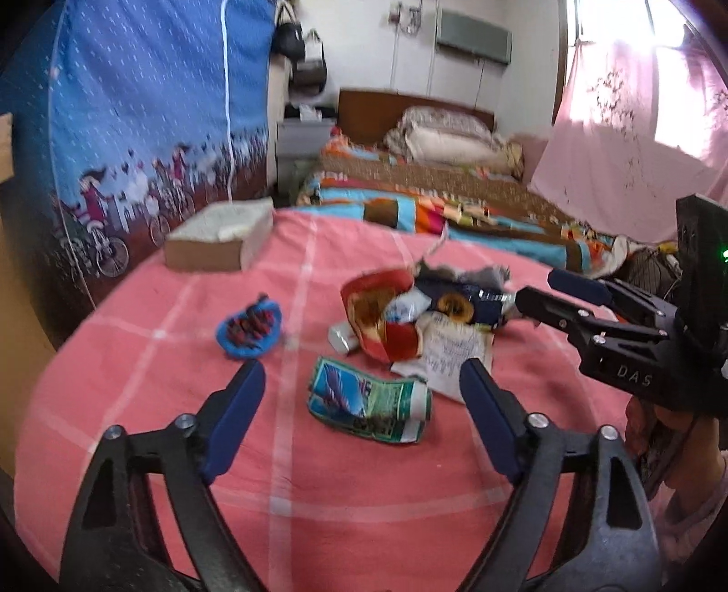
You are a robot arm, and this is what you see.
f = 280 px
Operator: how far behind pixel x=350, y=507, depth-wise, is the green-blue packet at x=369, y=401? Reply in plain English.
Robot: 3.7 cm farther.
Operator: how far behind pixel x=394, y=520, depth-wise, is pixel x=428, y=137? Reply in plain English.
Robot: 160.7 cm farther.
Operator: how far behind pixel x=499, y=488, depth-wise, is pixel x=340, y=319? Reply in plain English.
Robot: 9.7 cm farther.
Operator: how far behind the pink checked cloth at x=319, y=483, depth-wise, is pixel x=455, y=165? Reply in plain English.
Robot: 165.8 cm farther.
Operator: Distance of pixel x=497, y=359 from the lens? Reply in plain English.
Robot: 17.7 cm, roughly.
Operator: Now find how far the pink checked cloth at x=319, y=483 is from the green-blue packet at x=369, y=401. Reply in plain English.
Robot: I'd say 5.0 cm.
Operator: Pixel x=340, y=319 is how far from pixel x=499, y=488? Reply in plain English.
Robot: About 15.4 cm.
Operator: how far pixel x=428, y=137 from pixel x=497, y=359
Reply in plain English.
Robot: 192.9 cm
